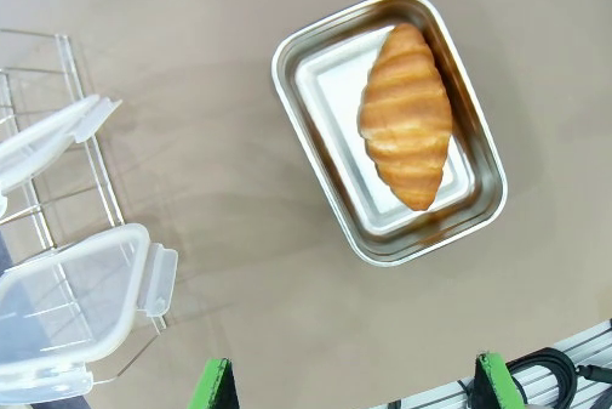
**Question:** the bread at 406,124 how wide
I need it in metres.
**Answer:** 0.068 metres

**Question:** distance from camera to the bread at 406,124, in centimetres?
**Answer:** 31.2 centimetres

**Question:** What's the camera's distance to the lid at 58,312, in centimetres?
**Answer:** 35.2 centimetres

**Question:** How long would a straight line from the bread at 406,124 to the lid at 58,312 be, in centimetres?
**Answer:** 35.1 centimetres

